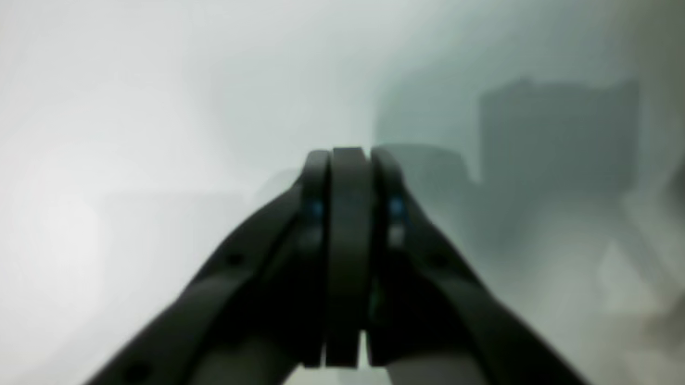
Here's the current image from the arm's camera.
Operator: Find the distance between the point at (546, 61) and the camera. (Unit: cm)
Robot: The camera is 16.3 cm from the point at (546, 61).
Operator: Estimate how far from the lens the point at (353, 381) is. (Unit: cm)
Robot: Roughly 19.3 cm from the viewpoint.
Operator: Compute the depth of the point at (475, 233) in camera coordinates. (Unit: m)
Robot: 0.178 m or so.
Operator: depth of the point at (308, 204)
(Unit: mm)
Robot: Its depth is about 98 mm.
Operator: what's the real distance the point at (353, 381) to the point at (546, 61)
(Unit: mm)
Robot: Looks like 135 mm.
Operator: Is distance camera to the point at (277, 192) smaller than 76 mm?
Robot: nope
